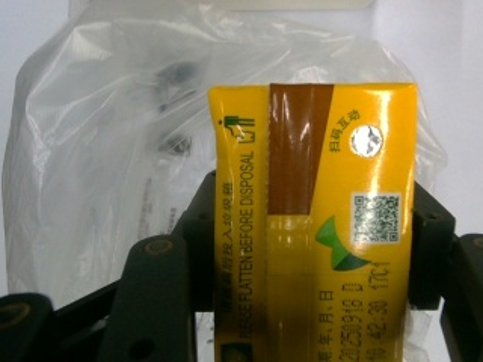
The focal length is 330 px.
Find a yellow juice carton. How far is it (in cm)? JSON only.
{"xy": [316, 139], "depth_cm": 6.6}
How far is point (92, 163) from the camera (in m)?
0.200
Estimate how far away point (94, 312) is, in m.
0.064
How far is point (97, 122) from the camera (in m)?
0.174
